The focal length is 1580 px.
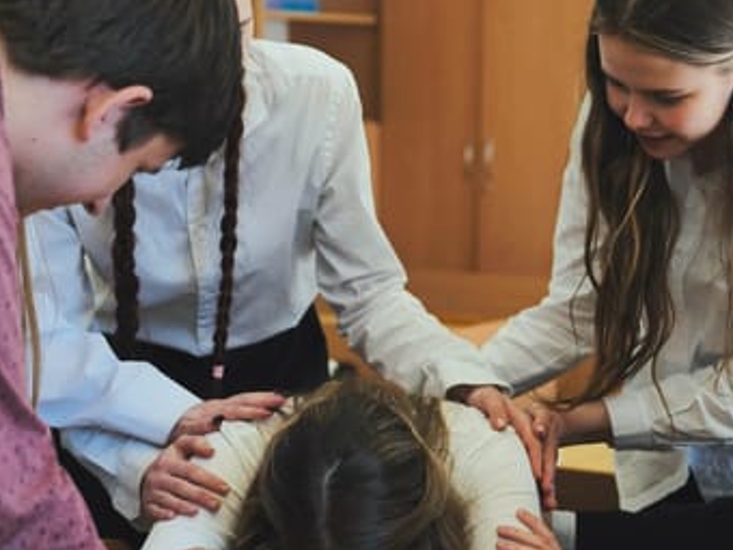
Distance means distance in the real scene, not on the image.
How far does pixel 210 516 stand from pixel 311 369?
0.51 m

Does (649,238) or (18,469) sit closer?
(18,469)

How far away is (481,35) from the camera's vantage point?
6.00m

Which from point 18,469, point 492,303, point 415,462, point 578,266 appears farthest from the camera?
point 492,303

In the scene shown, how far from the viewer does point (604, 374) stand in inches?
80.8

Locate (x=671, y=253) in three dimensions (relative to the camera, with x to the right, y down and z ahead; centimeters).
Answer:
(39, -3, 199)

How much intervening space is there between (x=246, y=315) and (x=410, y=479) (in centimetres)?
58

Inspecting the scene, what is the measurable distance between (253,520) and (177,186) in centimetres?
55

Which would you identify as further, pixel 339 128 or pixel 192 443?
pixel 339 128

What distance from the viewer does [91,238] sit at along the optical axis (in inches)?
78.4

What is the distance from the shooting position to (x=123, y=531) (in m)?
1.91

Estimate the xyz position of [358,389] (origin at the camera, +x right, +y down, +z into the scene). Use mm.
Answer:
(-8, 120, 1667)

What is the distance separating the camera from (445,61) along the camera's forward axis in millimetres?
6108

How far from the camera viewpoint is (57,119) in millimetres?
1129

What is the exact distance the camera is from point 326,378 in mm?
2140

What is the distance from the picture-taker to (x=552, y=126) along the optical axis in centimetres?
582

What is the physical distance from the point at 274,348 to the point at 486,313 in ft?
13.1

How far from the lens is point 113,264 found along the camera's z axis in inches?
77.6

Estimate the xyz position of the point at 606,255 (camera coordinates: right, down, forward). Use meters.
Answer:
(0.31, -0.02, 2.02)

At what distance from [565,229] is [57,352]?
29.4 inches

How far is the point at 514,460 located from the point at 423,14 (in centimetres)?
458

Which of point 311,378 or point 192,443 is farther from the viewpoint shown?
point 311,378

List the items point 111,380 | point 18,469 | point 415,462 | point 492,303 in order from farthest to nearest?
point 492,303 → point 111,380 → point 415,462 → point 18,469
